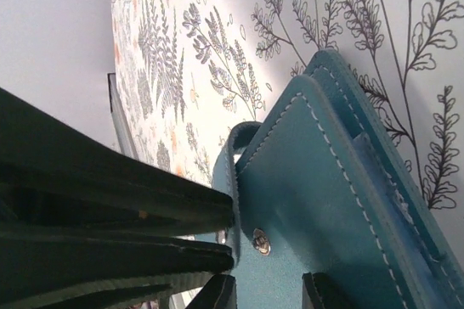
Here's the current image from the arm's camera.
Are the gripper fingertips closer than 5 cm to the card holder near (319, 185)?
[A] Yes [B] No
[A]
